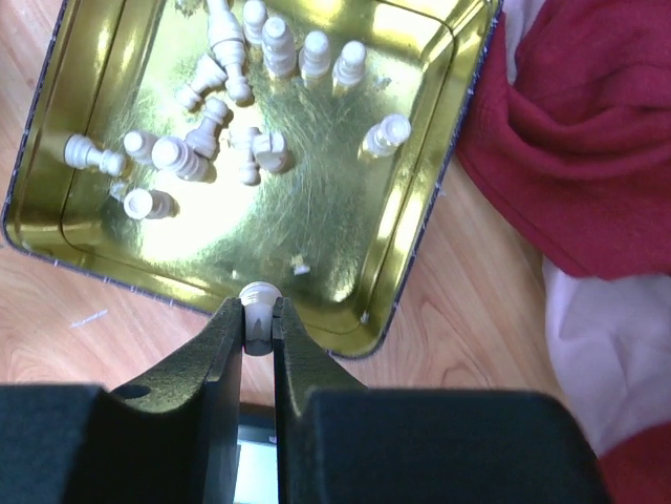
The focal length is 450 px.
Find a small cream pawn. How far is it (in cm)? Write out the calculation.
Location: (209, 76)
Endpoints: (179, 103), (217, 65)
Span in pixels = sqrt((217 - 179)^2 + (103 - 65)^2) = 54 px
Real span ≈ 2.6 cm
Distance = focal length * real span / span in pixels = 450 * 2.6 / 54 = 21.7 cm
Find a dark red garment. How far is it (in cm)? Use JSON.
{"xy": [591, 144], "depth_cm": 15.6}
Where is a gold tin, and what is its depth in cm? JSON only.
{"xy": [332, 215], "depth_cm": 23.7}
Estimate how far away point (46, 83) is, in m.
0.187
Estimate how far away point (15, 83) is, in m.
0.239
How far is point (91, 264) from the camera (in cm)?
20.8
